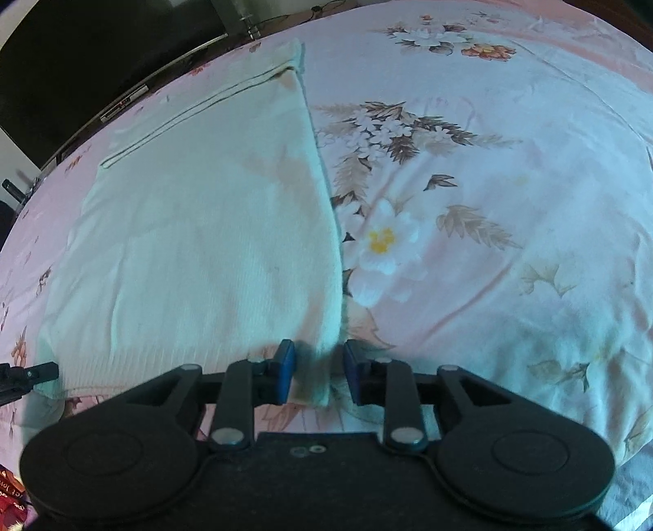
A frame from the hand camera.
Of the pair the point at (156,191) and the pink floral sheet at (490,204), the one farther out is the point at (156,191).
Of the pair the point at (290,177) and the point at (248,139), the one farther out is the point at (248,139).
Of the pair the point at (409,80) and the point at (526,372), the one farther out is the point at (409,80).
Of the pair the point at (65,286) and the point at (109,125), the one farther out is the point at (109,125).
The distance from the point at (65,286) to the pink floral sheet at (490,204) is 0.432 metres.
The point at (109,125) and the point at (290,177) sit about 0.730 metres from each other.
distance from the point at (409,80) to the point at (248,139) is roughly 0.187 metres
